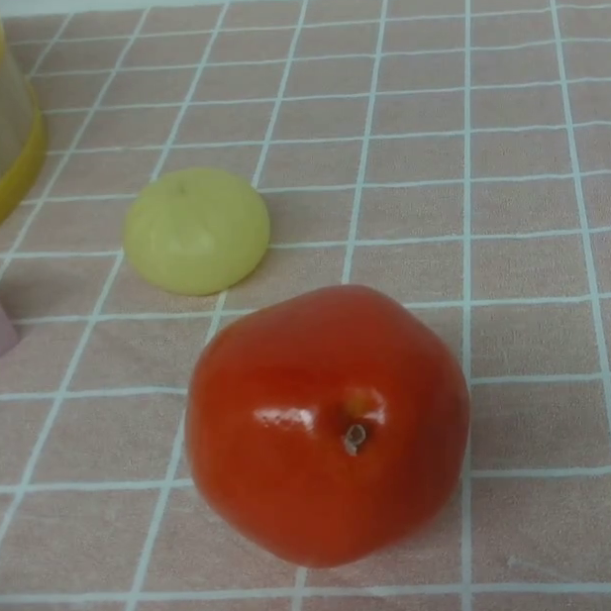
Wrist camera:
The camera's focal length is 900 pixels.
In reality, the large red fruit is 7.7 cm wide.
